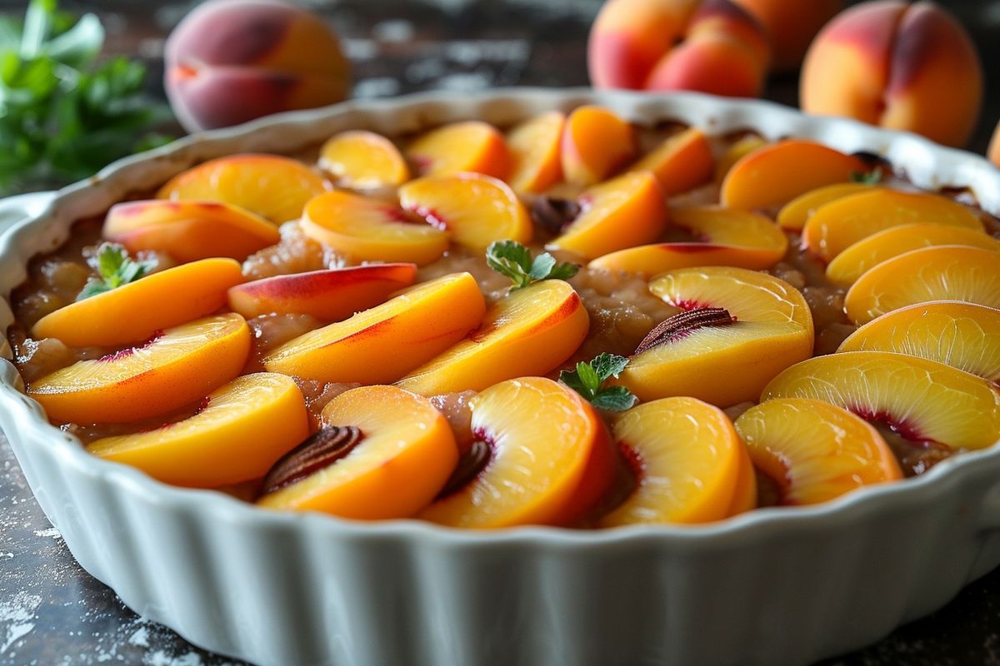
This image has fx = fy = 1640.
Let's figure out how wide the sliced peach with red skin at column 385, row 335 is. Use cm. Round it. That'd be about 2 centimetres.
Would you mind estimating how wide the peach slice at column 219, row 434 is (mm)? 25 millimetres
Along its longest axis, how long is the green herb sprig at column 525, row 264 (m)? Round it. It measures roughly 0.03 metres.
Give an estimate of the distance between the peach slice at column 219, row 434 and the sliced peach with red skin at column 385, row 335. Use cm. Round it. Looks like 6 centimetres.
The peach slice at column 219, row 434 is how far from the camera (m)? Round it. Maybe 0.43 metres.
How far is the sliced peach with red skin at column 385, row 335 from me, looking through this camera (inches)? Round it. It's 19 inches away.
